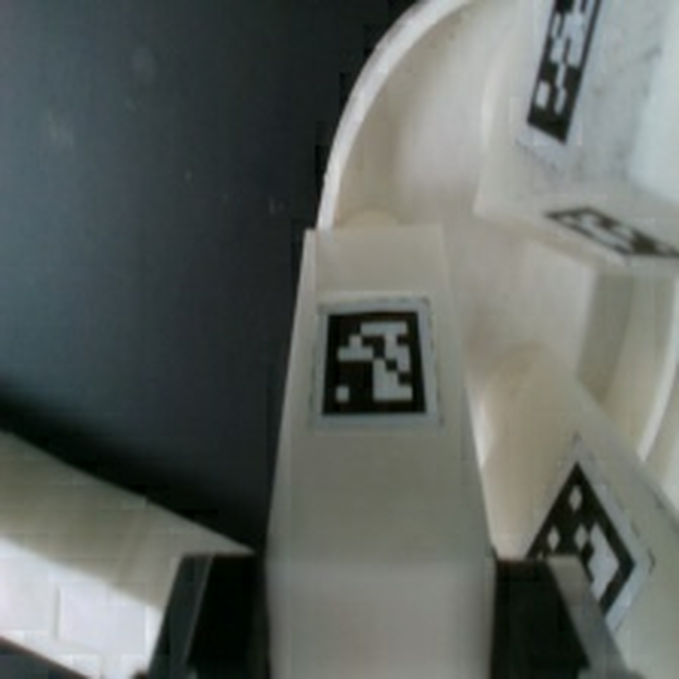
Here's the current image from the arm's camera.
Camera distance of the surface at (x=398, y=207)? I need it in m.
~0.154 meters
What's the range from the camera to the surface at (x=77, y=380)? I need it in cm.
~17.5 centimeters
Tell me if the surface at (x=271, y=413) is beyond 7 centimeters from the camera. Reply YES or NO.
YES
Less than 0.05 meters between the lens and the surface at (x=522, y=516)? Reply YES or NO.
NO
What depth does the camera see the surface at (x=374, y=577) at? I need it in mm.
~68 millimeters
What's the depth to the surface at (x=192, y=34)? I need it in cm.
~15.3 centimeters
